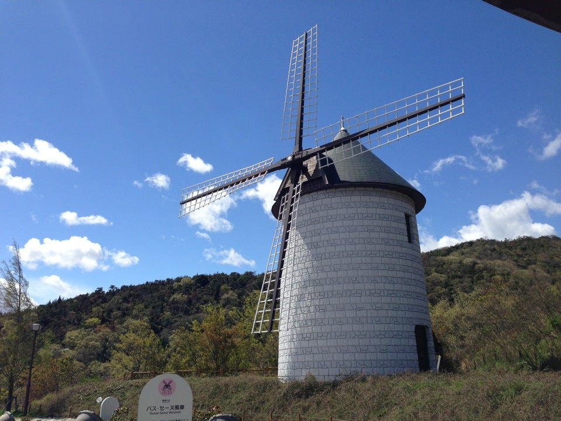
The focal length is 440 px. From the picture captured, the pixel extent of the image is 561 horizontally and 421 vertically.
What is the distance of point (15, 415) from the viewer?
2531 centimetres

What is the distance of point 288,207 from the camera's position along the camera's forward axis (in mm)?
17469

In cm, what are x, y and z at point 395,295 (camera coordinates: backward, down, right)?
(-1545, 298, 404)

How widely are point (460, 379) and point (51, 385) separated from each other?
32.3 meters

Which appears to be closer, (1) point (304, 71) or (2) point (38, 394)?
(1) point (304, 71)

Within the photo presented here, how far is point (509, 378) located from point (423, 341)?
5208 mm

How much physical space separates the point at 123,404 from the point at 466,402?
15783 mm

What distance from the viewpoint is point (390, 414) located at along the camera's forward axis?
11.7 m

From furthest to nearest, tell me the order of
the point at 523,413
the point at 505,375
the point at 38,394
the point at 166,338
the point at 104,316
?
the point at 104,316, the point at 166,338, the point at 38,394, the point at 505,375, the point at 523,413

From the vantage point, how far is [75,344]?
5234 cm

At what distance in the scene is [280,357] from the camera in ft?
54.7

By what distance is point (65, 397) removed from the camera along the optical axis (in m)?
24.4

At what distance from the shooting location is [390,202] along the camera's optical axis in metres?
16.8

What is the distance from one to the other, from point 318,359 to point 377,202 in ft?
19.8

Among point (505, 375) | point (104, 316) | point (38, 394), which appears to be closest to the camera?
point (505, 375)

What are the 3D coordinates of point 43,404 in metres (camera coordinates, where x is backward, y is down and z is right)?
(-24.88, 10.92, -13.36)

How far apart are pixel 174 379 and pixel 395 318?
967cm

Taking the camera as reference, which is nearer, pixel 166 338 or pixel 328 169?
pixel 328 169

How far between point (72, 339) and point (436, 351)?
48.2 m

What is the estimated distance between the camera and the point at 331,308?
15.5 metres

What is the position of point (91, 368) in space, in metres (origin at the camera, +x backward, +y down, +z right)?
(-40.06, 14.36, -17.17)

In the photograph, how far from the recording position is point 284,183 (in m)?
19.0

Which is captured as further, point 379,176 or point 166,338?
point 166,338
